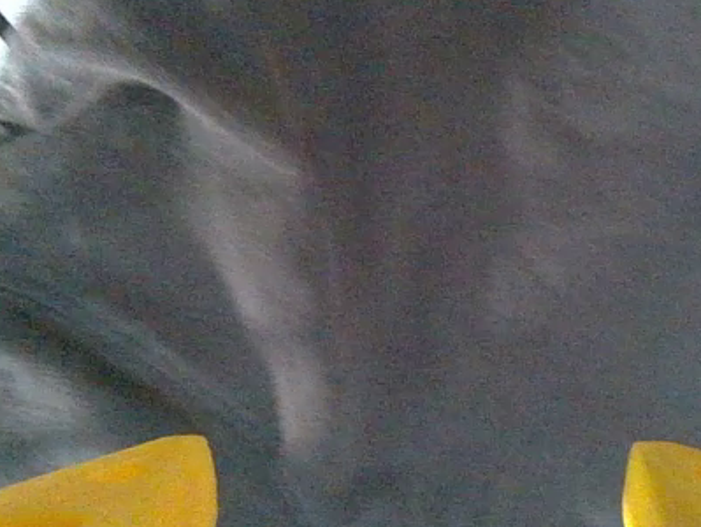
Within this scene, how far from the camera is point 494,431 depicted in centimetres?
25.8

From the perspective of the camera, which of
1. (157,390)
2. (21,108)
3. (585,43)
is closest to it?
(21,108)

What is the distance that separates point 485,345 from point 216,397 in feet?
0.312

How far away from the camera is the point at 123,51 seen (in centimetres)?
18.6

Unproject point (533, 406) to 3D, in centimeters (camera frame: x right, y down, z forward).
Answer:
(6.9, 5.4, 26.2)

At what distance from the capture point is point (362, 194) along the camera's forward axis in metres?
0.223

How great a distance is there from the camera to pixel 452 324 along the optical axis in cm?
24.3

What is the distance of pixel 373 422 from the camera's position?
0.785 feet

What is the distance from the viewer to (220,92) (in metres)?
0.194

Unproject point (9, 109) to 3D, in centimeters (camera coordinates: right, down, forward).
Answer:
(-8.8, -4.0, 18.4)

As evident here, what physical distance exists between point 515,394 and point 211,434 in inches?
4.36

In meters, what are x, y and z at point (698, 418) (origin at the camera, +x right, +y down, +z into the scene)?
(0.152, 0.068, 0.296)

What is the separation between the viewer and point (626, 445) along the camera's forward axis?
283mm

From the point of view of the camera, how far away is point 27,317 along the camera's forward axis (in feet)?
0.637

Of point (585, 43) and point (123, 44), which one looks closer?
point (123, 44)

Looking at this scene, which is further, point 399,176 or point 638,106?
point 638,106

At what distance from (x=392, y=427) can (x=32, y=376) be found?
0.371ft

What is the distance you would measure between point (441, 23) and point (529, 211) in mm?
73

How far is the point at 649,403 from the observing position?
28.4 centimetres

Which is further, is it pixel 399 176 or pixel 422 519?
pixel 422 519

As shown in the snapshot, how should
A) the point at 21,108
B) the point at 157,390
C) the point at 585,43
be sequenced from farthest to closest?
the point at 585,43 > the point at 157,390 > the point at 21,108

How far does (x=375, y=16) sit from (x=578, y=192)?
0.330 ft

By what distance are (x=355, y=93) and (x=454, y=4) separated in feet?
0.150
